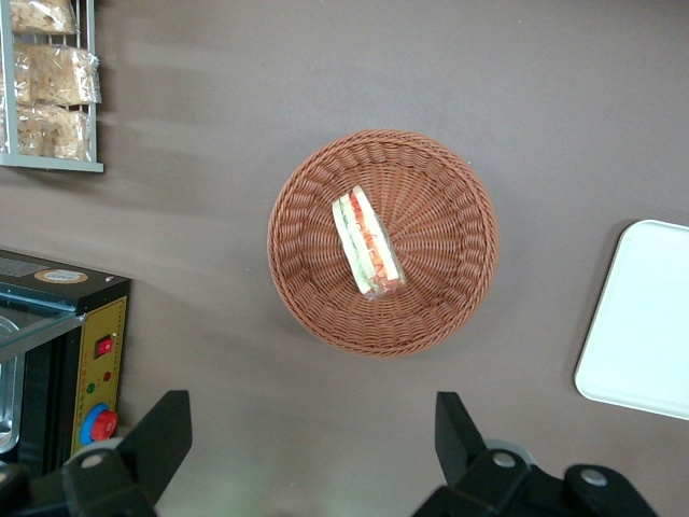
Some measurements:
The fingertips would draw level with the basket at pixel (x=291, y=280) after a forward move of 40 cm.
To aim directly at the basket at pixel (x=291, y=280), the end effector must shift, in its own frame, down.
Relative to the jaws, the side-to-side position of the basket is 6 cm to the left.
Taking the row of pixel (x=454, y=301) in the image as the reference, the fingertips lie below it.
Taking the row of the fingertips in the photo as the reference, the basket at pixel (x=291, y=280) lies above it.
